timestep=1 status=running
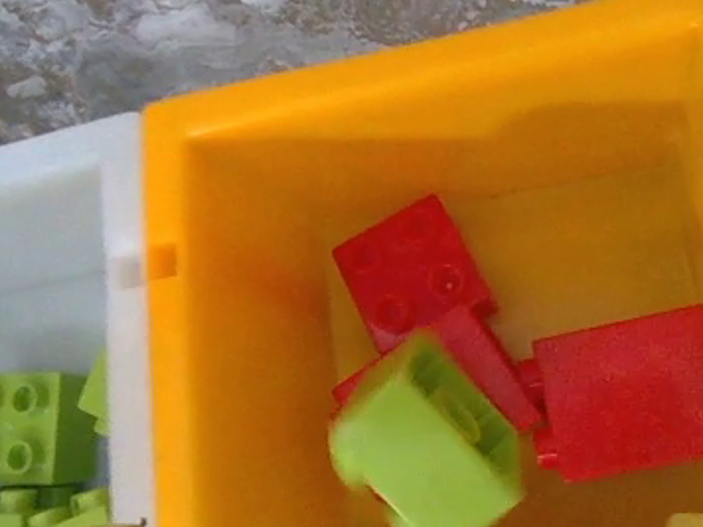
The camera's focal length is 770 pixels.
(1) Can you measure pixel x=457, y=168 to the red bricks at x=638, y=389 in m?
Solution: roughly 0.066 metres
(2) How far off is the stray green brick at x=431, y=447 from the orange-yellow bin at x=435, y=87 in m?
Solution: roughly 0.068 metres
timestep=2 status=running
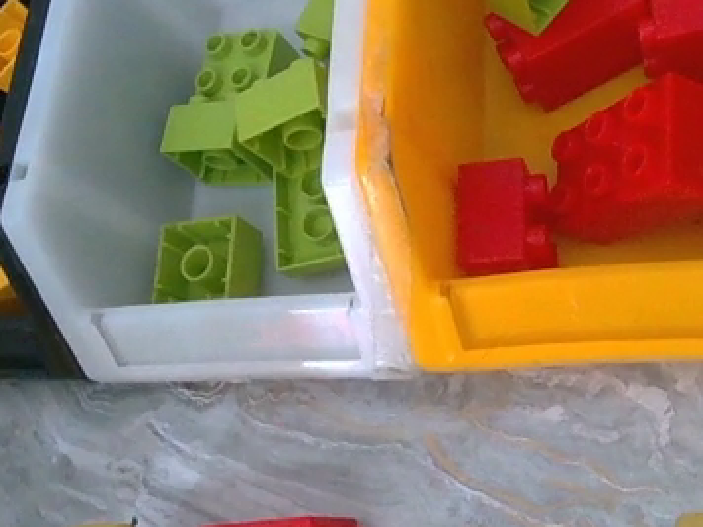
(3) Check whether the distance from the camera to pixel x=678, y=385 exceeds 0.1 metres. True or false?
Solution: true
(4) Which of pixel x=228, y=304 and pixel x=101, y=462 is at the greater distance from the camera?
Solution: pixel x=101, y=462
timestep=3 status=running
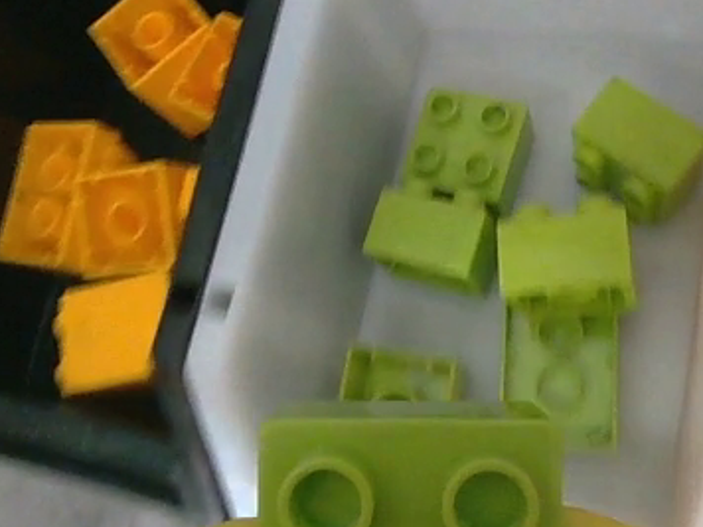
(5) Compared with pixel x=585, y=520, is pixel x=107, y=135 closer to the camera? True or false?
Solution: false
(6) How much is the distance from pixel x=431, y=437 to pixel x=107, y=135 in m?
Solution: roughly 0.213 metres
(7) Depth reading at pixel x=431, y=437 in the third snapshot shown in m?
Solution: roughly 0.076 metres
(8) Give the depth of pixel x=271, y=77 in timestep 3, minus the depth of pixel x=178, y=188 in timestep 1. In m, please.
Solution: 0.032 metres
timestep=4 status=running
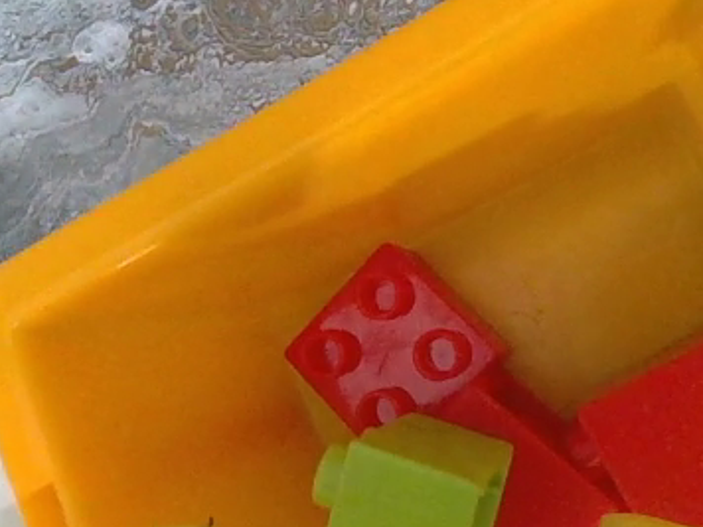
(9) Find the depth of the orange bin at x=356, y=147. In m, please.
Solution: roughly 0.098 metres
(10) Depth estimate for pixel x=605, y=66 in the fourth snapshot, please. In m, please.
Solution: roughly 0.107 metres
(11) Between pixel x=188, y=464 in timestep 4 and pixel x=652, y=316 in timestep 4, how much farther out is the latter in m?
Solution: roughly 0.023 metres
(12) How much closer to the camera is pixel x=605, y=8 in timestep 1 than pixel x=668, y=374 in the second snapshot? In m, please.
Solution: 0.083 metres
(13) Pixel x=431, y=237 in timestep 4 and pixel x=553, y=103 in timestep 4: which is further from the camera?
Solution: pixel x=431, y=237 in timestep 4
